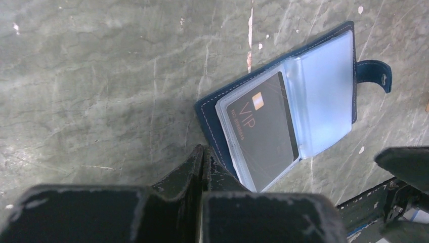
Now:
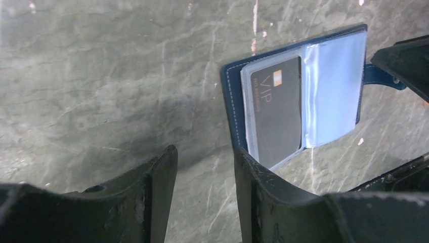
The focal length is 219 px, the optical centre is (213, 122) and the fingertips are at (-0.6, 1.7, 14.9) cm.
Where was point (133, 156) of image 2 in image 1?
[125, 174]
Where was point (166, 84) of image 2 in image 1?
[158, 100]
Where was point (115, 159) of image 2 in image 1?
[106, 177]
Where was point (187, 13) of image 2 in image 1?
[179, 29]
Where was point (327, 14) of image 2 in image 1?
[325, 24]
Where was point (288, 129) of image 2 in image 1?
[279, 145]
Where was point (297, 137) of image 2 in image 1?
[290, 150]
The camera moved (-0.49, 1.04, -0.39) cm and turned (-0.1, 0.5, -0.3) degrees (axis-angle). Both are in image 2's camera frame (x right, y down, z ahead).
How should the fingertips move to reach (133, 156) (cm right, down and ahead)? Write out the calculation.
Same point in image 1: (125, 174)
Lens distortion: small
With the camera's turn undone = (125, 174) rotated by (0.1, -0.5, 0.3) degrees = (123, 173)
Shift in y = 173 − 156 = 17 px
Pixels from centre = 173 − 122 = 51 px
Depth = (focal length × move down − pixels from centre × move ahead) ÷ shift = (219 × 1.04 − 51 × (-0.39)) ÷ 17 = (227.76 − (-19.89)) ÷ 17 = 247.65 ÷ 17 = 14.6 cm
Right of the camera = (x − centre x) × depth ÷ focal length = (133 − 213) × 14.6 ÷ 219 = -5.3 cm
Down from the camera = (y − centre y) × depth ÷ focal length = (156 − 122) × 14.6 ÷ 219 = 2.3 cm
From the fingertips = (right, down, depth) − fingertips = (-5.3, 2.3, 14.6) − (-0.6, 1.7, 14.9) = (-4.7, 0.6, -0.3) cm
If I closed now, would that point be between the fingertips? maybe
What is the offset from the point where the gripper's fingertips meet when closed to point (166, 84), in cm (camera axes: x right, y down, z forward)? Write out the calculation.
Same point in image 1: (158, 100)
Lens distortion: small
With the camera's turn undone = (158, 100) rotated by (0.1, -0.5, 0.3) degrees = (156, 99)
Shift in y = 99 − 84 = 15 px
Pixels from centre = 99 − 122 = -23 px
Depth = (focal length × move down − pixels from centre × move ahead) ÷ shift = (219 × 1.04 − (-23) × (-0.39)) ÷ 15 = (227.76 − 8.97) ÷ 15 = 218.79 ÷ 15 = 14.6 cm
Right of the camera = (x − centre x) × depth ÷ focal length = (166 − 213) × 14.6 ÷ 219 = -3.1 cm
Down from the camera = (y − centre y) × depth ÷ focal length = (84 − 122) × 14.6 ÷ 219 = -2.5 cm
From the fingertips = (right, down, depth) − fingertips = (-3.1, -2.5, 14.6) − (-0.6, 1.7, 14.9) = (-2.5, -4.2, -0.3) cm
If I closed now, would that point be between the fingertips? no
